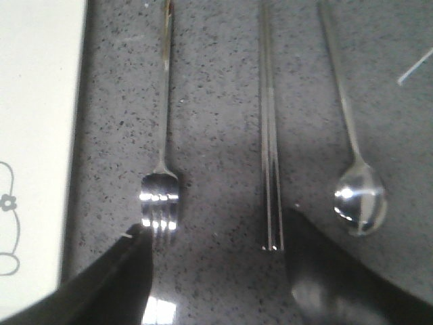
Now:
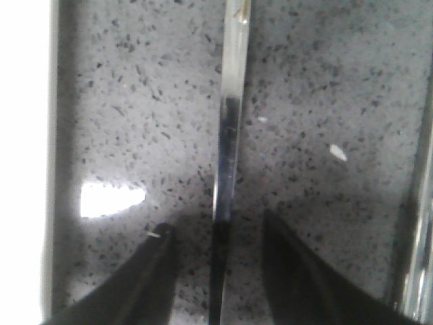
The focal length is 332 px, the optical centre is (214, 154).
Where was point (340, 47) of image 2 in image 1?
[218, 30]
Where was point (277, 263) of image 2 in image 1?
on the gripper
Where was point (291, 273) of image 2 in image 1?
on the gripper
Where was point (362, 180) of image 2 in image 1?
[236, 85]
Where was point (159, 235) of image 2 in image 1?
on the gripper
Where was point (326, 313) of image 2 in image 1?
on the gripper
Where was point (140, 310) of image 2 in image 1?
on the gripper
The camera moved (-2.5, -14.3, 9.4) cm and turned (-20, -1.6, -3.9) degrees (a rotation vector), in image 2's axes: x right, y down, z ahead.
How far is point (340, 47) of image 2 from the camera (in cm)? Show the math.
Match in image 1: (218, 30)
Lens distortion: small
Without the rotation = (218, 30) rotated by (20, 1.6, 3.9) degrees = (244, -128)
Disparity in y = -128 - 47 = -175 px
Pixels from centre = -128 - 154 = -282 px
Depth = (focal length * move down - pixels from centre * move ahead) / disparity = (332 * (-14.3) - (-282) * 9.4) / (-175) = (-4747.6 - (-2650.8)) / (-175) = -2096.8 / (-175) = 12.0 cm
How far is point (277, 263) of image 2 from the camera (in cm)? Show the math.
Match in image 1: it moves with the camera, so can't triangulate
Depth ≈ 9.5 cm
